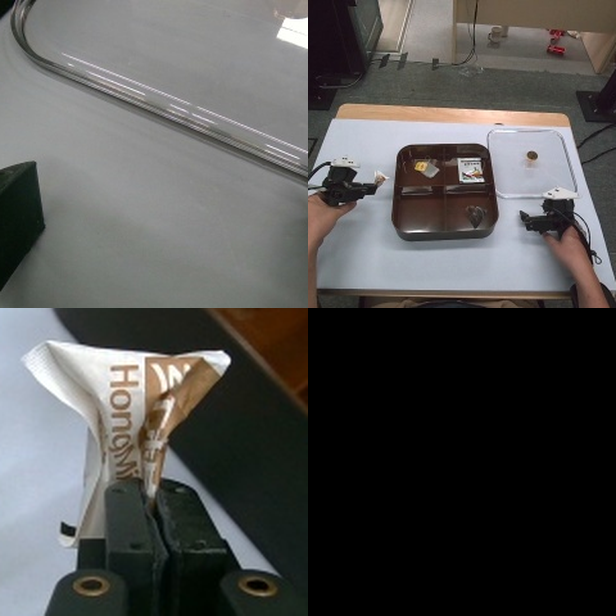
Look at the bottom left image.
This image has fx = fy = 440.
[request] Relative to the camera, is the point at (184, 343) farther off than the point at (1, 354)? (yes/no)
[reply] no
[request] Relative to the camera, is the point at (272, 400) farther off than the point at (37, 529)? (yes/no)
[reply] no
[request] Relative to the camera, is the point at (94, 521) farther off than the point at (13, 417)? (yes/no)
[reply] no
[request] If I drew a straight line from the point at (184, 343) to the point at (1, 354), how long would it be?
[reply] approx. 0.078m
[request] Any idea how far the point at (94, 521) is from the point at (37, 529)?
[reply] approx. 0.048m
